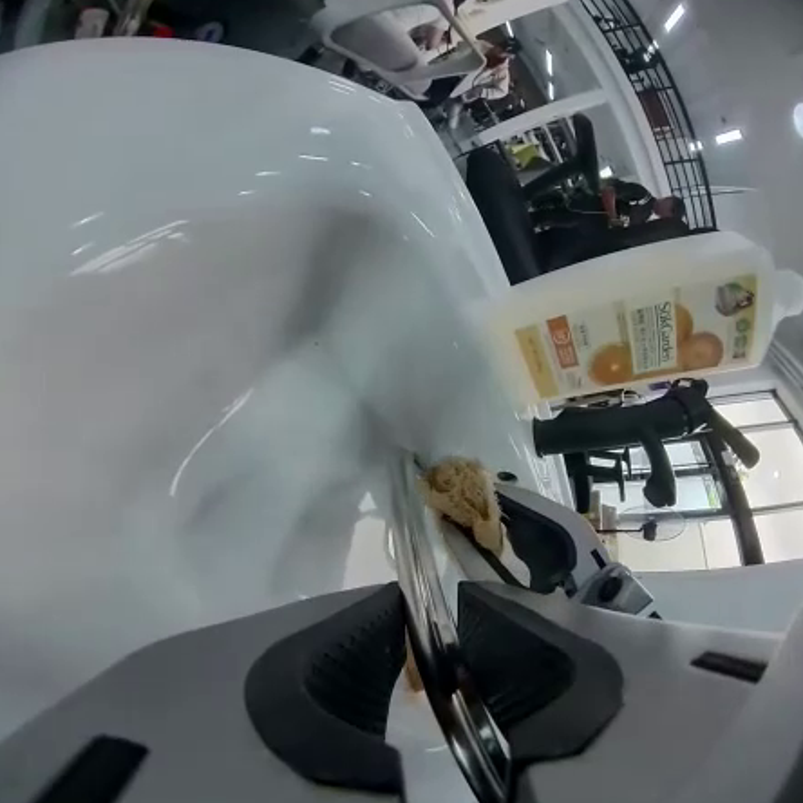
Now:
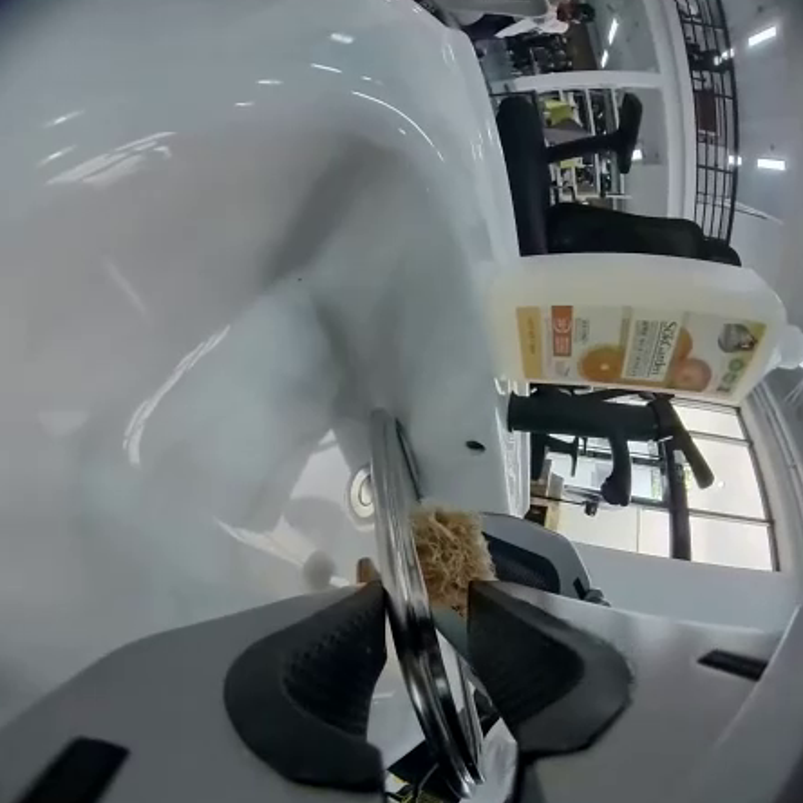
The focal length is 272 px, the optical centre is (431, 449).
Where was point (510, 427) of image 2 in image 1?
[540, 452]
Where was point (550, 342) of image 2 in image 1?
[555, 356]
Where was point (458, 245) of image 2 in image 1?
[448, 286]
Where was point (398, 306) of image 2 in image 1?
[407, 353]
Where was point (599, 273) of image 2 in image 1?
[583, 280]
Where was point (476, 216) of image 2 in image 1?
[459, 259]
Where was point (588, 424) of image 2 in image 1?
[617, 432]
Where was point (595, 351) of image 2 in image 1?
[601, 353]
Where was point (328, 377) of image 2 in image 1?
[352, 427]
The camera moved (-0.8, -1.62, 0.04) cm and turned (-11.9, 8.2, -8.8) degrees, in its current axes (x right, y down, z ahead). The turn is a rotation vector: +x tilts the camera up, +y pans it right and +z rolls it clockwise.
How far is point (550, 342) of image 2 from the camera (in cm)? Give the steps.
Same point in image 1: (555, 356)
Lens distortion: too large to triangulate
Depth by eye ~ 18.1 cm
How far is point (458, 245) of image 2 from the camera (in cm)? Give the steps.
Same point in image 1: (448, 286)
Lens distortion: too large to triangulate
Depth by eye ~ 13.9 cm
